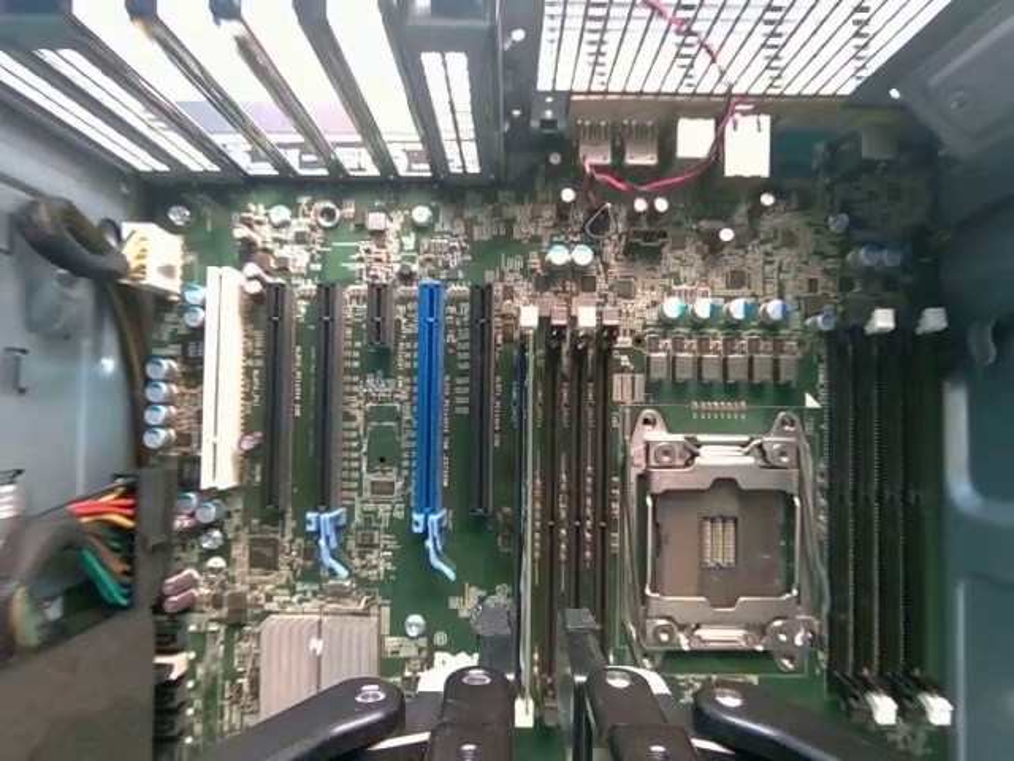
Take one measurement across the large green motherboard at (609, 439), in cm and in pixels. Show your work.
Actual size ~ 30.6 cm
Edges: (182, 457), (932, 427)
Size in the image = sqrt((932 - 182)**2 + (457 - 427)**2) = 751 px
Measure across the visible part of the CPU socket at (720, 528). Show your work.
Actual size ~ 8.5 cm
Edges: (718, 650), (723, 435)
Size in the image = sqrt((723 - 718)**2 + (650 - 435)**2) = 215 px
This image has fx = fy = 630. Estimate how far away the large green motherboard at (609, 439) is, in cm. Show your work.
Distance from the camera = focal length * actual size / size in the image = 630 * 30.6 / 751 = 25.7 cm
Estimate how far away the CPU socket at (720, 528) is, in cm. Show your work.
Distance from the camera = focal length * actual size / size in the image = 630 * 8.5 / 215 = 24.9 cm
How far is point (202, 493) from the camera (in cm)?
25.0
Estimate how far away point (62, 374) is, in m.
0.216
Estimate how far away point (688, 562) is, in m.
0.248
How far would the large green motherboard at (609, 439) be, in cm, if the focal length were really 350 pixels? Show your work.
Distance from the camera = focal length * actual size / size in the image = 350 * 30.6 / 751 = 14.3 cm
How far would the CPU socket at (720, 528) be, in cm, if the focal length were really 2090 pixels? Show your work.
Distance from the camera = focal length * actual size / size in the image = 2090 * 8.5 / 215 = 82.6 cm
